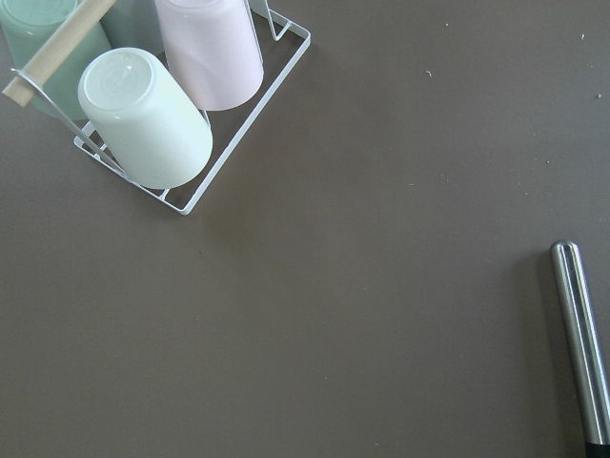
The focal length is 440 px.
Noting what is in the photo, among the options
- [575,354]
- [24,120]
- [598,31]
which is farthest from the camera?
[598,31]

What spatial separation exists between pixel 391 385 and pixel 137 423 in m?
0.22

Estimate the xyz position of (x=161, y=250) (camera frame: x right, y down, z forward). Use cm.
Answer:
(-13.6, 1.8, 41.8)

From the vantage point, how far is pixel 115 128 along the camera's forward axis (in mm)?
281

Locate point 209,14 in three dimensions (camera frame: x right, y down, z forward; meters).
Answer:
(-0.064, -0.143, 0.293)

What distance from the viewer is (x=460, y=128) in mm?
450

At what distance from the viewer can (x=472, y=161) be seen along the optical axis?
0.44 m

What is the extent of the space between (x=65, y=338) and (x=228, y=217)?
18.2 centimetres

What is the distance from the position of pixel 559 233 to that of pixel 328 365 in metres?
0.25

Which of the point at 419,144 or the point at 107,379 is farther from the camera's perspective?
the point at 419,144

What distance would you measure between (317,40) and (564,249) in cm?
32.1

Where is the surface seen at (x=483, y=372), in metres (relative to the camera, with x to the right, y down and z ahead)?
(0.158, 0.125, 0.394)

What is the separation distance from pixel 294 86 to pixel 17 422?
403mm

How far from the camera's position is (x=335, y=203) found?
0.43 metres

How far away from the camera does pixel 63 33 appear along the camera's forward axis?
26.9cm

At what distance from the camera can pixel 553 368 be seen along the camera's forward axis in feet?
1.30

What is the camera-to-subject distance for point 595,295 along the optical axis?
0.41m

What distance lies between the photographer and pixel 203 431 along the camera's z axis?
1.250ft

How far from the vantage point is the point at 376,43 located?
47.2 cm

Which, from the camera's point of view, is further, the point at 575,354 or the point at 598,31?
the point at 598,31

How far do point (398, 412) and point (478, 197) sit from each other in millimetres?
215

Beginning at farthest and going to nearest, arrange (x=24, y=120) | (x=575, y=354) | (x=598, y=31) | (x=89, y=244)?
(x=598, y=31) → (x=24, y=120) → (x=89, y=244) → (x=575, y=354)
